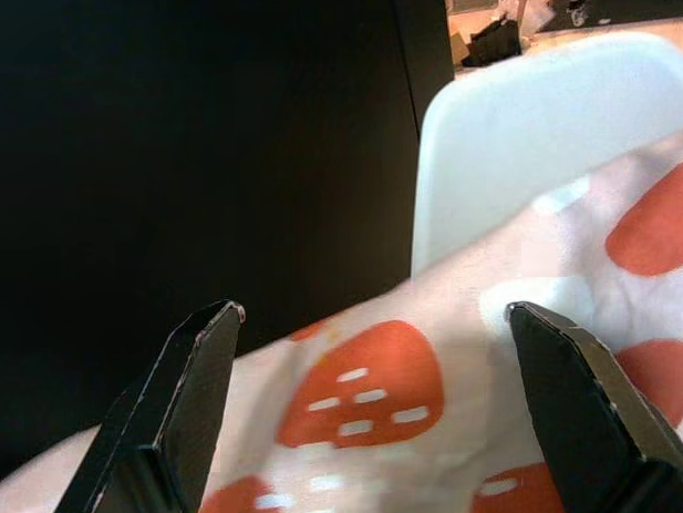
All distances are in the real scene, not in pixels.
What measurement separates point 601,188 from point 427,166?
1.237 feet

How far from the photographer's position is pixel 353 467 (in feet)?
0.355

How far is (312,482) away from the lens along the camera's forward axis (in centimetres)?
11.0

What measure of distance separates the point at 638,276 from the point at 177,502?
0.106 meters

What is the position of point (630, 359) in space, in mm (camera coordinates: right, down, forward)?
(64, 23, 98)

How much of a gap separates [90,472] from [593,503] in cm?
8.0

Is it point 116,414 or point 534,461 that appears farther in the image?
point 534,461

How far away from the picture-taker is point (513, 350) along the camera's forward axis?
0.112 m

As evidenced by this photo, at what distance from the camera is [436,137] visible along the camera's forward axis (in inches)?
19.24

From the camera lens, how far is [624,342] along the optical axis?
0.329 feet

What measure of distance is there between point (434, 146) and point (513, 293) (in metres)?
0.396

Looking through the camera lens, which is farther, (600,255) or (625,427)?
(600,255)

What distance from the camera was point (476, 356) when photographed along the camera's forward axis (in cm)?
11.5

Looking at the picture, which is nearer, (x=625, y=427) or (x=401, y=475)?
(x=625, y=427)

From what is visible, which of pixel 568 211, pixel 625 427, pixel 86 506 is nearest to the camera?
pixel 625 427

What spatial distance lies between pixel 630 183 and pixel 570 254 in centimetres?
2.5

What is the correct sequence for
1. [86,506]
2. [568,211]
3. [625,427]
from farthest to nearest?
[568,211]
[86,506]
[625,427]

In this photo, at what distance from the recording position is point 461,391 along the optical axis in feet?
0.366

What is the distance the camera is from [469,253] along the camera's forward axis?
0.133 m

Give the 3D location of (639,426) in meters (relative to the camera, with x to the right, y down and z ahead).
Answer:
(0.046, 0.026, 0.068)

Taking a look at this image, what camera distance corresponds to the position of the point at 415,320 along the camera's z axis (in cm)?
12.4

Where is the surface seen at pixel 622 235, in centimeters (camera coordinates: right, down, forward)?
(6.9, -0.5, 10.9)

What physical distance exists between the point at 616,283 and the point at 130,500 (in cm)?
10.8
